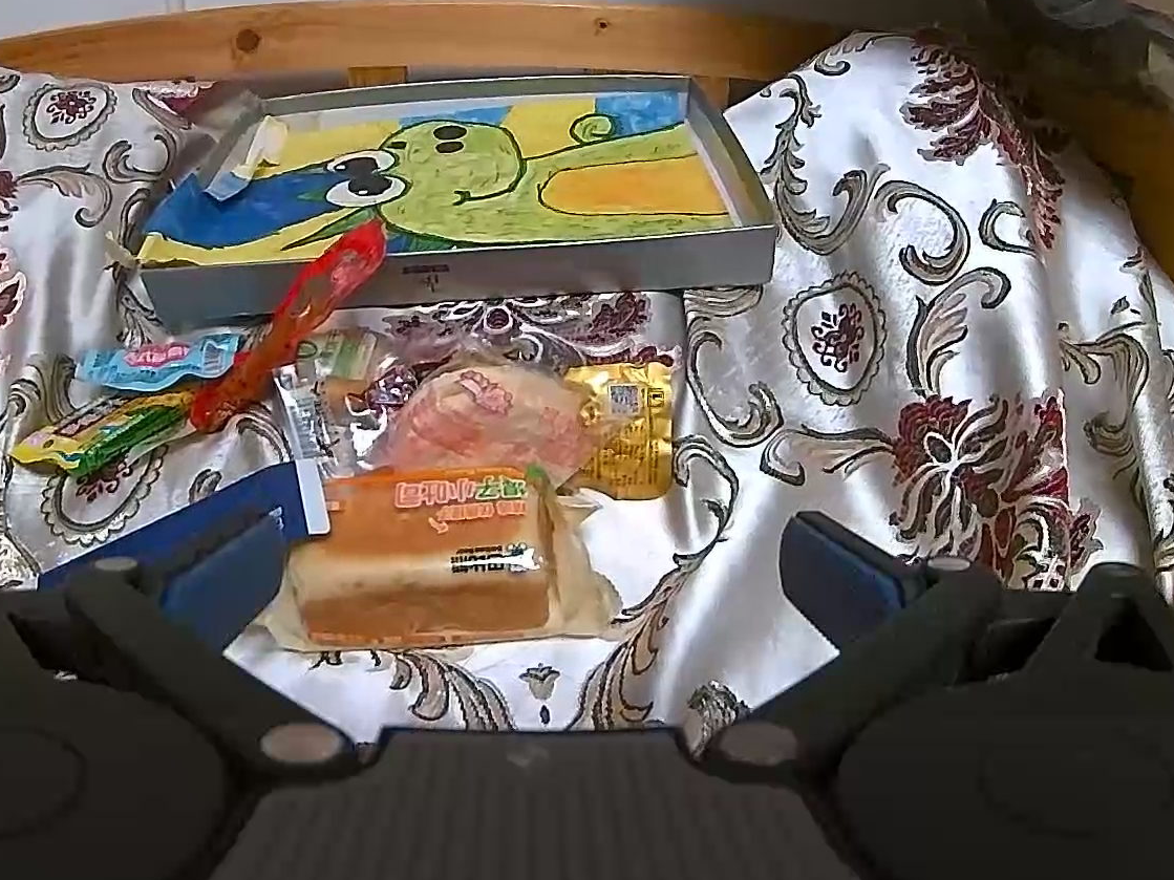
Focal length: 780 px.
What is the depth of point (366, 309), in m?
0.404
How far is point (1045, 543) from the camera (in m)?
0.204
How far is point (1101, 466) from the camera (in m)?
0.241
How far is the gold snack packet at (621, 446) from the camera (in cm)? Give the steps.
Actual size ≈ 5.8 cm
Endpoints: (618, 364), (624, 500)
Size in pixels = √((624 − 618)² + (500 − 364)²) = 136 px
Depth = focal length × actual size ÷ size in pixels = 780 × 5.8 ÷ 136 = 33.3 cm
